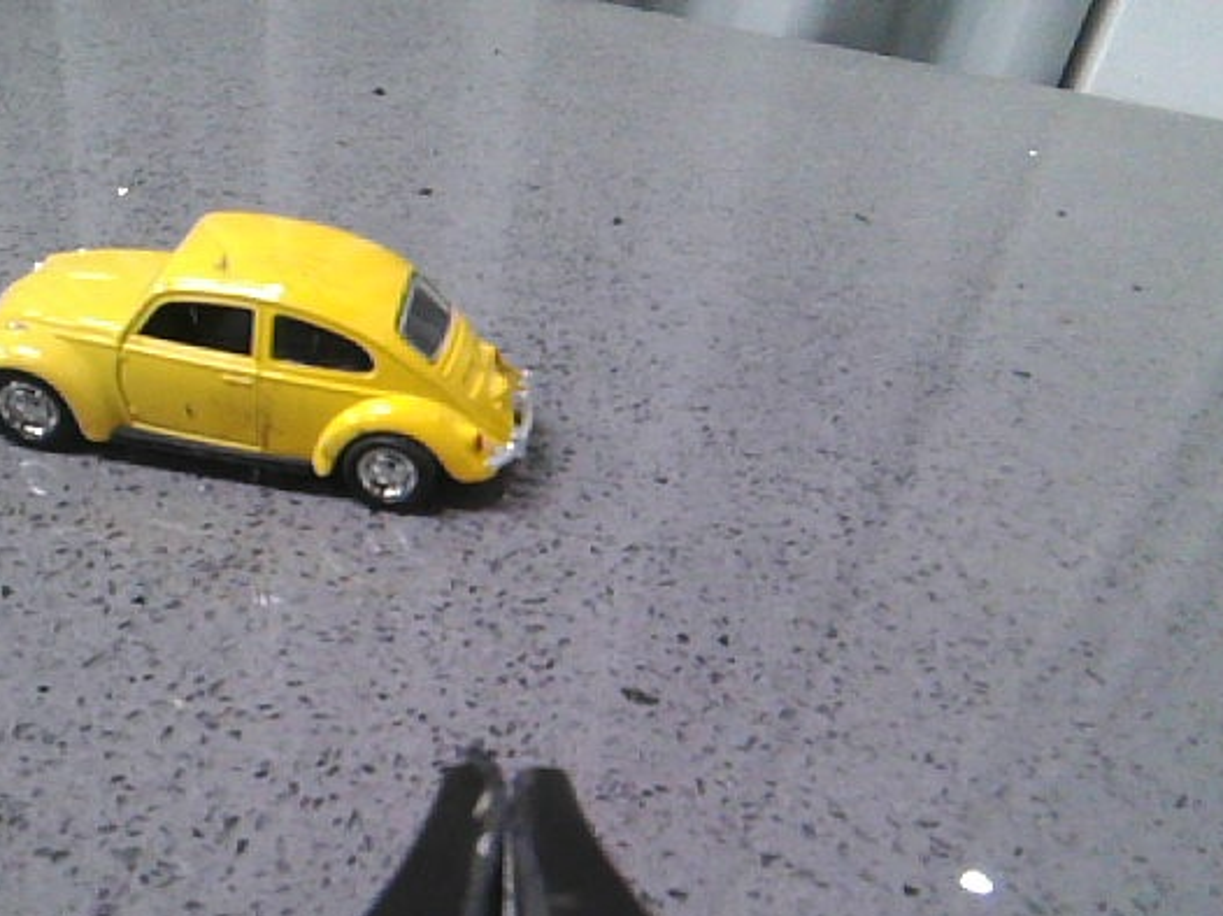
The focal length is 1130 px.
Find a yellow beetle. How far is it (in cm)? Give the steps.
Pixel: (282, 338)
Edge pixels: (234, 452), (274, 216)
Size in pixels = √((274 − 234)² + (452 − 216)²) = 239 px
Real size ≈ 4.7 cm
Depth = focal length × real size ÷ size in pixels = 1130 × 4.7 ÷ 239 = 22.2 cm
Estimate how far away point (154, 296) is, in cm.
20.4
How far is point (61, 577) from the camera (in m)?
0.195
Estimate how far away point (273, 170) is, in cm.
34.8
